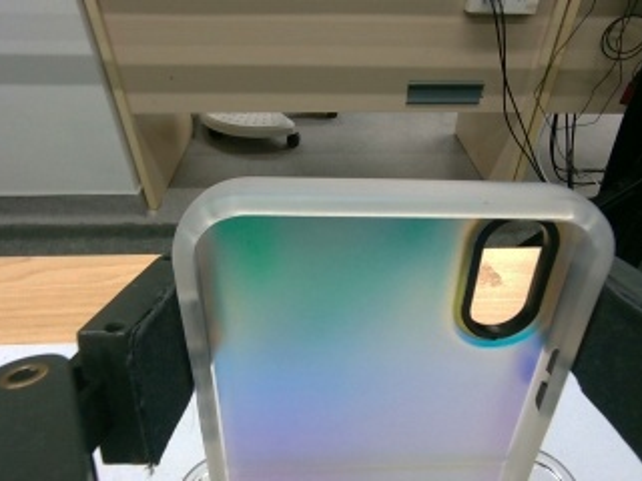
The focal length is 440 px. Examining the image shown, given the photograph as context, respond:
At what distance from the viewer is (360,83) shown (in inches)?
47.31

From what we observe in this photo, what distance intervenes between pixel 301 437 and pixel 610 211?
1.24m

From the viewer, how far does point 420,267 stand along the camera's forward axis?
2.81 inches

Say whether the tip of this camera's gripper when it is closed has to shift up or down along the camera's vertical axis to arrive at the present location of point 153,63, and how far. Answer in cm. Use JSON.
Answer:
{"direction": "up", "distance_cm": 47.8}

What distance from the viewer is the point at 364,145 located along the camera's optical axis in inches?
71.90

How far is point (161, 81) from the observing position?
1.21 meters

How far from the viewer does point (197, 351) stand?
0.07 m

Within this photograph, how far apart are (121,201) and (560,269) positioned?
150.2 cm

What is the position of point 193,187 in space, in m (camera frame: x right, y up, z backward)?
(-0.449, 0.188, -1.568)

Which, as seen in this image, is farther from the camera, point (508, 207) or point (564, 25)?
point (564, 25)

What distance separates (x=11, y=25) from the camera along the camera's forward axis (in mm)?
1084

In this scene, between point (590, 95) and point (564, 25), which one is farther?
point (590, 95)

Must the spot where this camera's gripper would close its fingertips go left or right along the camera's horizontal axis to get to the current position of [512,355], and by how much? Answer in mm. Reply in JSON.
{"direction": "right", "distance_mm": 22}

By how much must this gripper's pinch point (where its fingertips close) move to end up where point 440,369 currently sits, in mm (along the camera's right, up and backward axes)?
(9, -18, 30)

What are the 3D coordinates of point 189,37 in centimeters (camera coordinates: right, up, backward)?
(-33.5, 52.2, -112.8)

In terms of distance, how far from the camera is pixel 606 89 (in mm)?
1195

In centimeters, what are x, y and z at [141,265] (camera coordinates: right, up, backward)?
(-12.8, -1.8, -31.7)

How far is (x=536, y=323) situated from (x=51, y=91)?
4.594 feet

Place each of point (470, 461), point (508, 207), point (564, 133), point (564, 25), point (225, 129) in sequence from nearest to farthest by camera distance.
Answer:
point (508, 207) < point (470, 461) < point (564, 25) < point (564, 133) < point (225, 129)

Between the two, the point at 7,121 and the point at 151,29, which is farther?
the point at 7,121

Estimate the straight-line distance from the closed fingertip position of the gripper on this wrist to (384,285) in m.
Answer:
0.04

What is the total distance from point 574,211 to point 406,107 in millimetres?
1254

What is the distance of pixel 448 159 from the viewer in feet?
5.66

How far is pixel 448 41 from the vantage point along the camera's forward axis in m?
1.12

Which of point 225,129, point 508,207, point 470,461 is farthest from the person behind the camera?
point 225,129

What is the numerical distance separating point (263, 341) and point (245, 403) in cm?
1.5

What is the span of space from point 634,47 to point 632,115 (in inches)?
12.05
